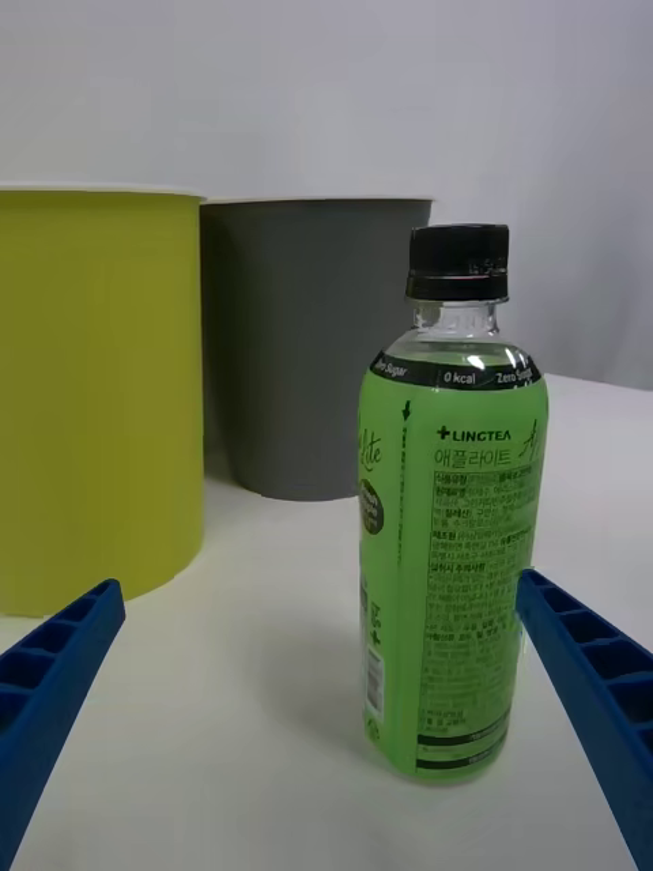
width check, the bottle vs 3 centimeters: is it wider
Yes

